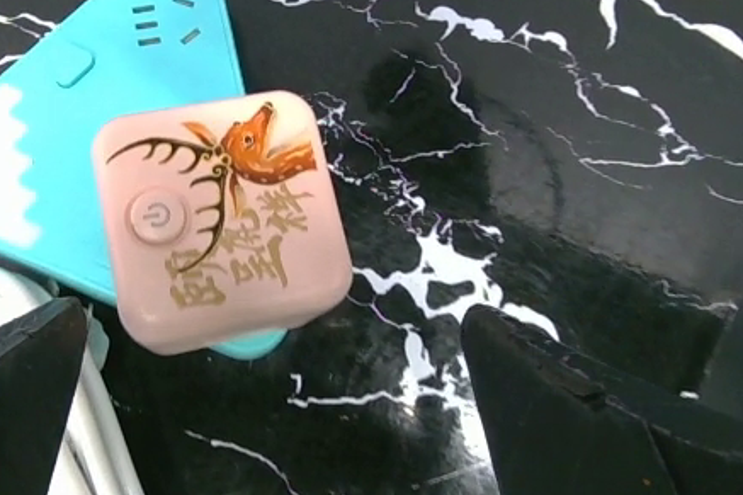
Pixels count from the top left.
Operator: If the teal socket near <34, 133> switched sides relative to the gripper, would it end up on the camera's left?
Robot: no
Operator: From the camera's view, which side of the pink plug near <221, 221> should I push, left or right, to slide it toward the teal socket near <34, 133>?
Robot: right
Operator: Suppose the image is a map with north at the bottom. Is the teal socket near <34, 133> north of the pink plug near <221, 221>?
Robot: no
